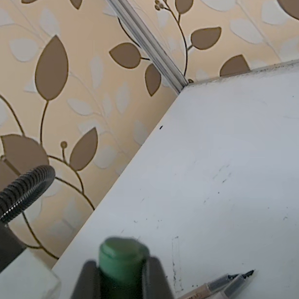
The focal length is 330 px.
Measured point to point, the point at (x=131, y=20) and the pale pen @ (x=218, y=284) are 65.8 cm apart.
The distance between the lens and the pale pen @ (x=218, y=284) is 42.7 cm.
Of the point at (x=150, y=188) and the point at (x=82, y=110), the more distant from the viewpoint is the point at (x=82, y=110).
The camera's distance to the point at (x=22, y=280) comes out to 13.4 cm.
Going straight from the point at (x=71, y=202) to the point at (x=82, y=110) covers 21.2 cm.
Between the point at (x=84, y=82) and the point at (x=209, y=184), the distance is 42.3 cm.
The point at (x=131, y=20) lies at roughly 86.3 cm from the camera.
